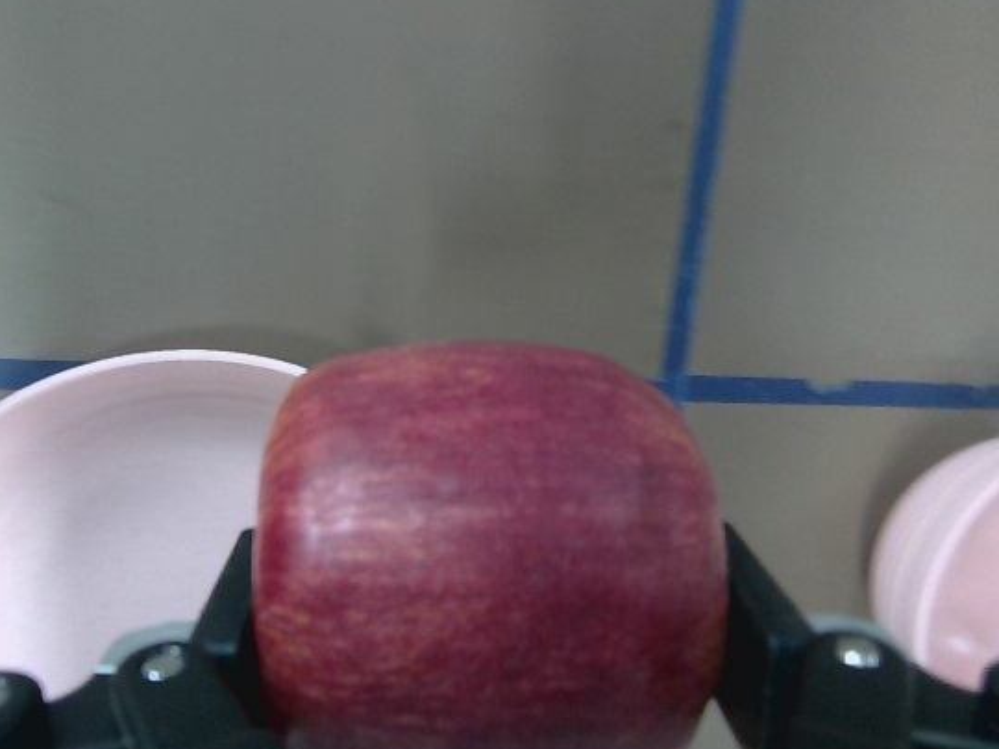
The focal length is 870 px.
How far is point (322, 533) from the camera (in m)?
0.12
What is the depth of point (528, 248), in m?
0.29
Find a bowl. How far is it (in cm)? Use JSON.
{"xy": [76, 520], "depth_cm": 27.8}
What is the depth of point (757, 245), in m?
0.31
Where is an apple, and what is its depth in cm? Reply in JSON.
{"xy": [491, 564], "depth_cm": 11.3}
